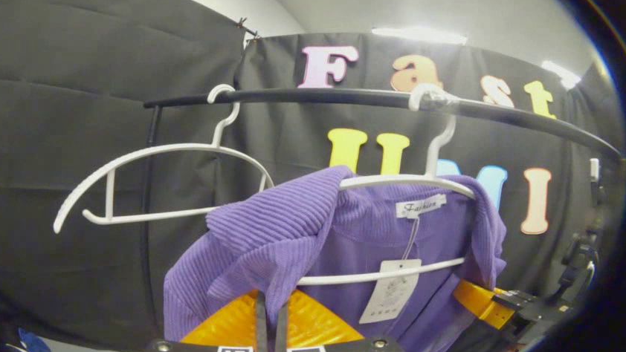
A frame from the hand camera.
the spot at pixel (289, 258) to the sweater seen at (308, 232) straight line: 20mm
the spot at pixel (87, 255) to the rail seen at (353, 96) straight line: 1051mm
the spot at pixel (110, 59) to the spot at pixel (423, 138) straight line: 1329mm
the spot at pixel (419, 240) to the spot at pixel (405, 81) straight line: 978mm
range offset the spot at pixel (110, 59) behind the sweater seen at (308, 232): 436mm
the rail seen at (353, 96) distance to camera: 246mm
the spot at pixel (289, 258) distance from viewpoint: 121mm
distant one of the spot at pixel (419, 240), the spot at pixel (87, 255): the spot at pixel (87, 255)
